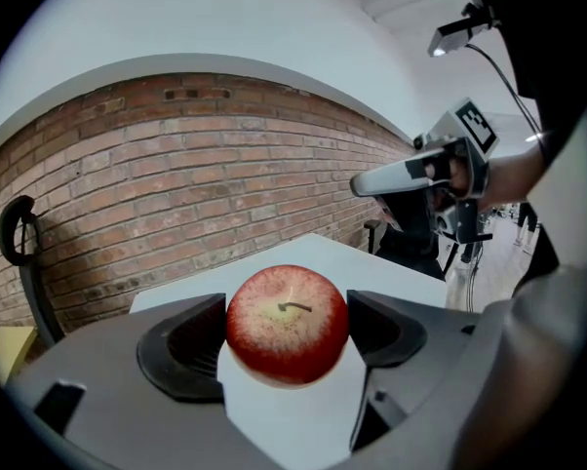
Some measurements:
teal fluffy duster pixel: teal fluffy duster not visible
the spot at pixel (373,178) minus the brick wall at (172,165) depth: -20cm
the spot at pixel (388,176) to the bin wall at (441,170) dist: not in view
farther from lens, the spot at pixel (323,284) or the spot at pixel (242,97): the spot at pixel (242,97)
